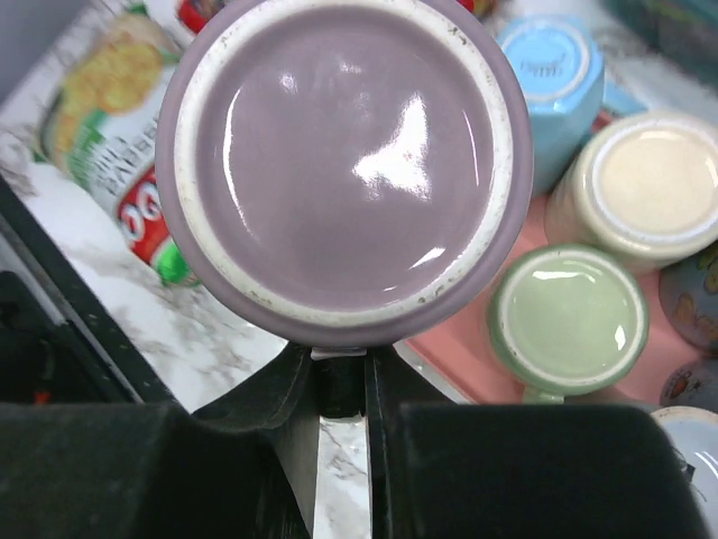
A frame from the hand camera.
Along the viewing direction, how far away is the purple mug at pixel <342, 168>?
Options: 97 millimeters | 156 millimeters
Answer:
97 millimeters
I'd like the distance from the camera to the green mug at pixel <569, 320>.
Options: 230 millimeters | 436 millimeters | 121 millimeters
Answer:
230 millimeters
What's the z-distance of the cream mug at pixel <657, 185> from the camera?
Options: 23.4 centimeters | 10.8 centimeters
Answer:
23.4 centimeters
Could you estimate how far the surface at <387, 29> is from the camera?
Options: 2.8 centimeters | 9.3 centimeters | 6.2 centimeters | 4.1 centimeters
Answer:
9.3 centimeters
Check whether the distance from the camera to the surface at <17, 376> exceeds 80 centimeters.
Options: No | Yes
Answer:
No
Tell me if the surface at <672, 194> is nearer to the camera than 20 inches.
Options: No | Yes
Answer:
Yes
